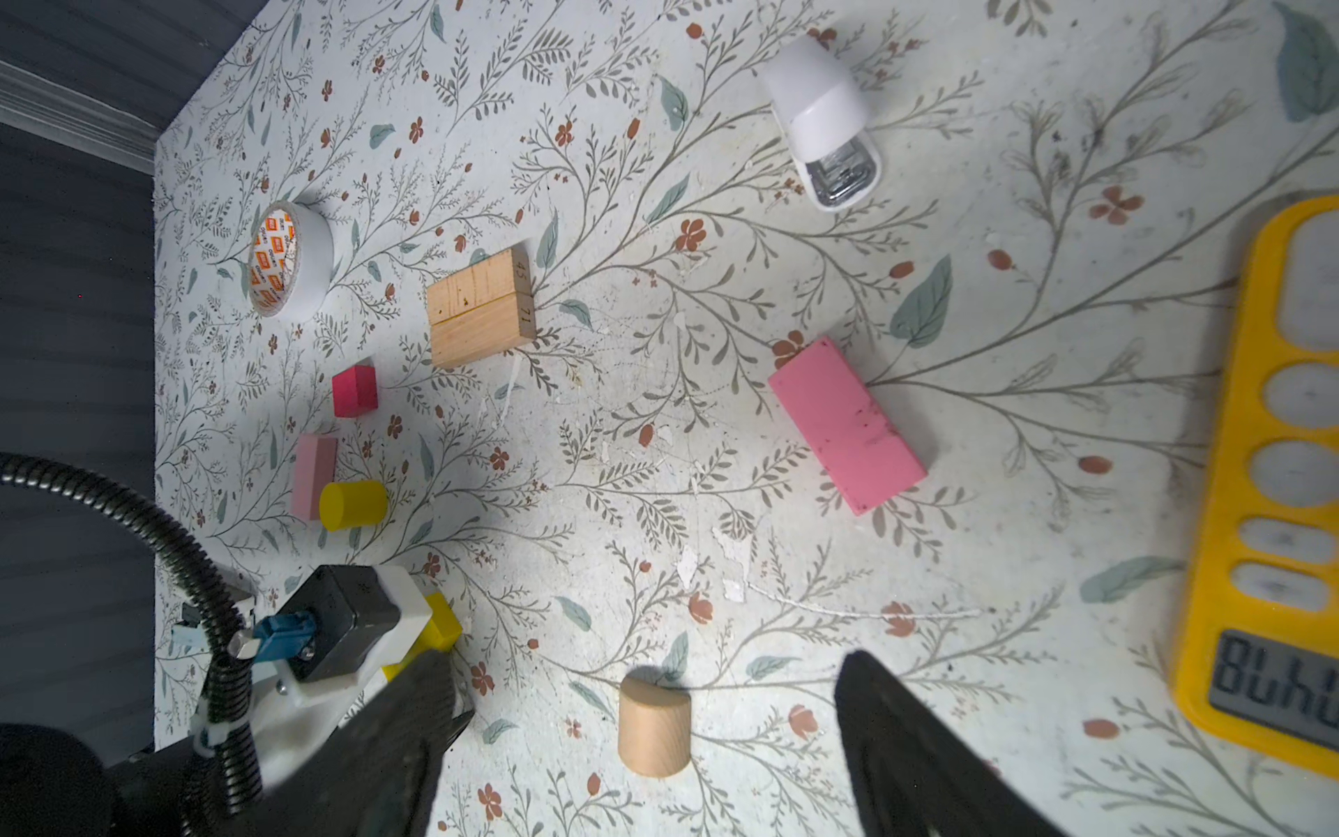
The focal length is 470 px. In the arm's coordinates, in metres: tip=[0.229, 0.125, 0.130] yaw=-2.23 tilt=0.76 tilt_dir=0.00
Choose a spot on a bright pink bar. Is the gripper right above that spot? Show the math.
Bright pink bar: at (862, 451)
Spot straight below the gripper: (784, 561)
Gap right in the picture ≈ 0.034 m
Gap up in the picture ≈ 0.043 m
Picture right, in the arm's axes = (cos(yaw), sin(yaw)) = (cos(-2.23), sin(-2.23)) = (-0.612, -0.790)
Picture up, in the arm's axes = (-sin(yaw), cos(yaw)) = (0.790, -0.612)
Move = gap right × picture right + gap up × picture up = 0.034 × (-0.612, -0.790) + 0.043 × (0.790, -0.612) = (0.013, -0.053) m
New position = tip + move = (0.229, 0.125) + (0.013, -0.053) = (0.242, 0.072) m
Length of the move = √(0.013² + (-0.053)²) = 0.055 m
Lined up (within 0.02 m)? 0.055 ≥ 0.02, so no
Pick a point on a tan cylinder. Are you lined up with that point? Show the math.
Tan cylinder: at (653, 710)
Spot straight below the gripper: (784, 561)
Gap right in the picture ≈ -0.056 m
Gap up in the picture ≈ -0.063 m
Picture right, in the arm's axes = (cos(yaw), sin(yaw)) = (cos(-2.23), sin(-2.23)) = (-0.612, -0.790)
Picture up, in the arm's axes = (-sin(yaw), cos(yaw)) = (0.790, -0.612)
Move = gap right × picture right + gap up × picture up = -0.056 × (-0.612, -0.790) + (-0.063) × (0.790, -0.612) = (-0.015, 0.083) m
New position = tip + move = (0.229, 0.125) + (-0.015, 0.083) = (0.214, 0.208) m
Length of the move = √((-0.015)² + 0.083²) = 0.084 m
Lined up (within 0.02 m)? 0.084 ≥ 0.02, so no
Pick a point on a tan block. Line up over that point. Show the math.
Tan block: at (495, 326)
Spot straight below the gripper: (784, 561)
Gap right in the picture ≈ -0.155 m
Gap up in the picture ≈ 0.113 m
Picture right, in the arm's axes = (cos(yaw), sin(yaw)) = (cos(-2.23), sin(-2.23)) = (-0.612, -0.790)
Picture up, in the arm's axes = (-sin(yaw), cos(yaw)) = (0.790, -0.612)
Move = gap right × picture right + gap up × picture up = -0.155 × (-0.612, -0.790) + 0.113 × (0.790, -0.612) = (0.184, 0.053) m
New position = tip + move = (0.229, 0.125) + (0.184, 0.053) = (0.413, 0.178) m
Length of the move = √(0.184² + 0.053²) = 0.191 m
Already lined up (within 0.02 m)? 0.191 ≥ 0.02, so no
